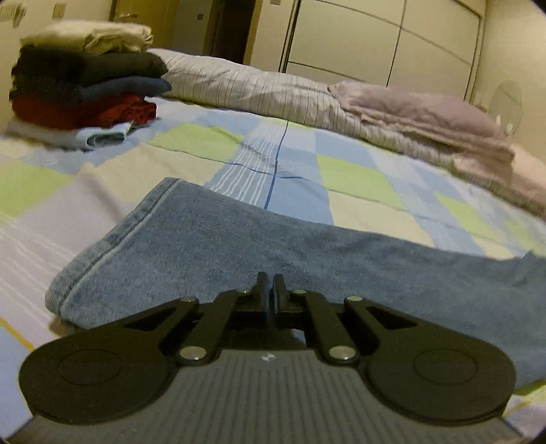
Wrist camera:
The 3D distance between point (421, 288) and the checked bedspread seen at (191, 140) comes to 39 cm.
Between the checked bedspread seen at (191, 140) and the striped duvet seen at (259, 89), the one that lies farther from the camera is the striped duvet.
Measured from the camera, point (295, 66) is 171 cm away.
The striped duvet seen at (259, 89) and point (295, 66) are 140 cm apart.
The estimated depth of point (421, 288) from the camera is 19 cm.
The distance from point (430, 167) to point (447, 367) is 80 cm.
The distance of point (153, 267) from point (387, 173) is about 49 cm.
The z-distance from the camera to point (322, 49) is 160 cm.
